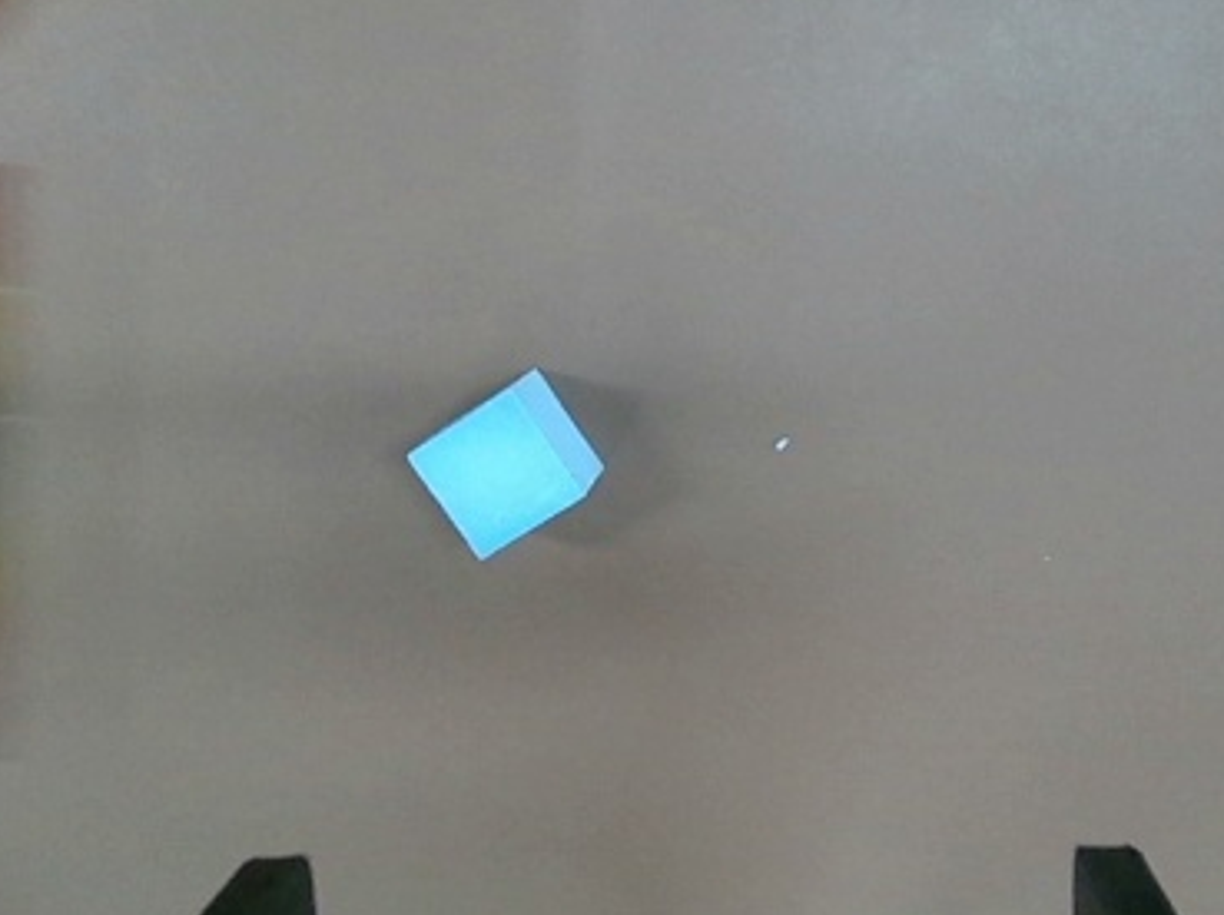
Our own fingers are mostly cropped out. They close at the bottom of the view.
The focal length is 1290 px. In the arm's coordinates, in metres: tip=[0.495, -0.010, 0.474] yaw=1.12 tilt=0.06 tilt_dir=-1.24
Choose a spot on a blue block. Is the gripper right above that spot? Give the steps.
Blue block: at (512, 465)
Where the gripper would land: (791, 373)
Gap right in the picture ≈ -0.126 m
Gap up in the picture ≈ -0.033 m
Picture right, in the arm's axes = (cos(yaw), sin(yaw)) = (cos(1.12), sin(1.12)) = (0.436, 0.900)
Picture up, in the arm's axes = (-sin(yaw), cos(yaw)) = (-0.900, 0.436)
Move = gap right × picture right + gap up × picture up = -0.126 × (0.436, 0.900) + (-0.033) × (-0.900, 0.436) = (-0.025, -0.128) m
Goal = tip + move = (0.495, -0.010) + (-0.025, -0.128) = (0.470, -0.138) m
Distance to move = √((-0.025)² + (-0.128)²) = 0.130 m
Lined up (within 0.02 m)? 0.130 ≥ 0.02, so no
